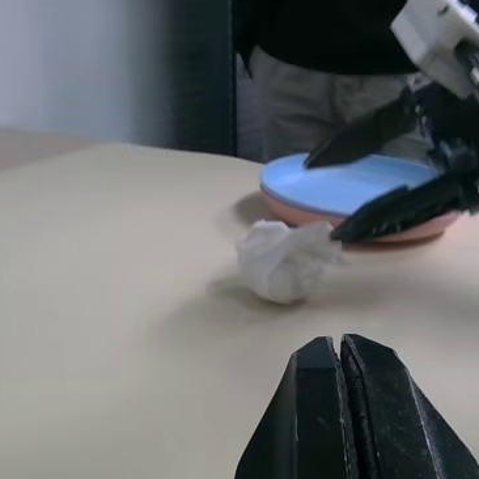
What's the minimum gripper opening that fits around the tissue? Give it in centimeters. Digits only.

5.7

